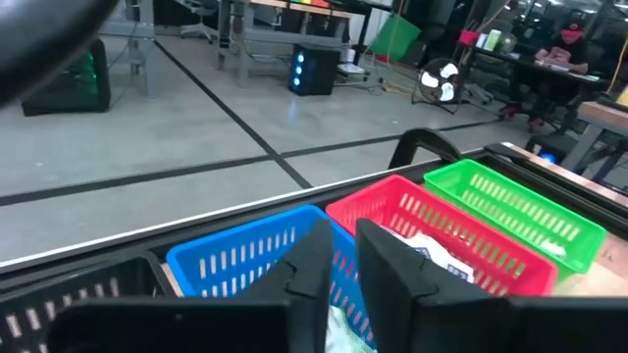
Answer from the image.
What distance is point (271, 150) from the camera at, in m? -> approx. 2.297 m
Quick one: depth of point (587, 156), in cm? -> approx. 148.9 cm
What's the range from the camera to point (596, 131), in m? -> approx. 1.390 m
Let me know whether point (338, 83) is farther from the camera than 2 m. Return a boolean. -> true
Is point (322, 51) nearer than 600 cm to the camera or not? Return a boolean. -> true
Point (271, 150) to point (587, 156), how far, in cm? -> approx. 180.2 cm
